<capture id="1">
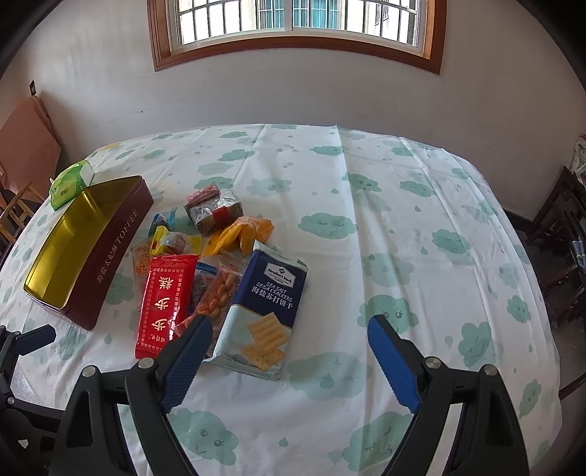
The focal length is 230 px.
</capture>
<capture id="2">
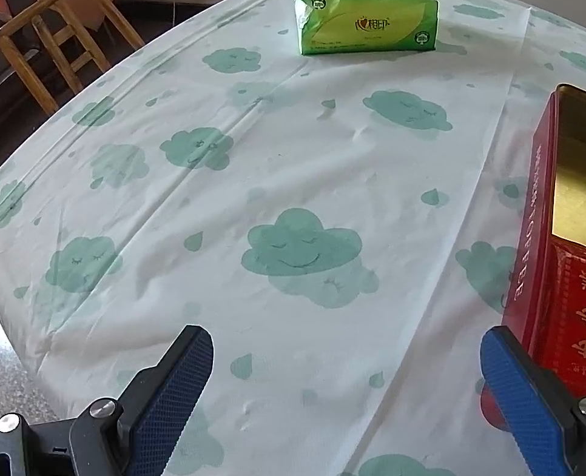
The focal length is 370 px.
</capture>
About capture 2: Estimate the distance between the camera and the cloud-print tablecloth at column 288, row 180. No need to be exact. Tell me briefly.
Close to 24 cm.
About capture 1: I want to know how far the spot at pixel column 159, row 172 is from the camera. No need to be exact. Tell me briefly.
38 cm or so.
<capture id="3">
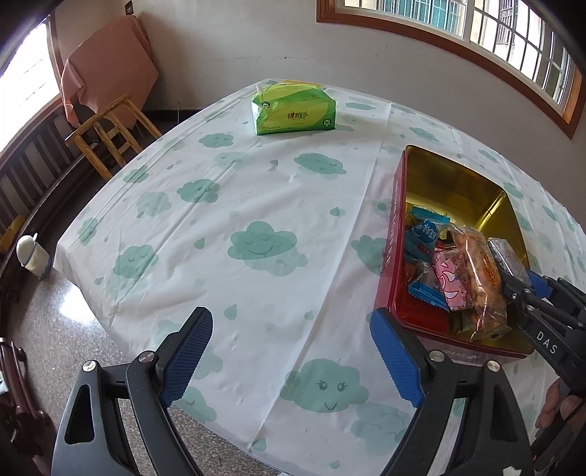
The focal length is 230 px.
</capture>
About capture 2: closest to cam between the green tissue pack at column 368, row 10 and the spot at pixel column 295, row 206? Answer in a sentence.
The nearer one is the spot at pixel column 295, row 206.
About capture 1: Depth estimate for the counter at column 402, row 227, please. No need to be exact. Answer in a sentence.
The depth is 27 cm.
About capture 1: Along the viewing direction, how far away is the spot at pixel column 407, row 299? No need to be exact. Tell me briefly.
Maybe 21 cm.
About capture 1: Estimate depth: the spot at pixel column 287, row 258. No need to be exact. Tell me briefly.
Maybe 24 cm.
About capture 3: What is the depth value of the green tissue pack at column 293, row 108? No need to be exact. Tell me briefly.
Roughly 31 cm.
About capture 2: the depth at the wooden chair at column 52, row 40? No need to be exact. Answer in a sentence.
It's about 75 cm away.
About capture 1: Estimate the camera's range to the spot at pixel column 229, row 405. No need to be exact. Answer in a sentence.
It's 15 cm away.
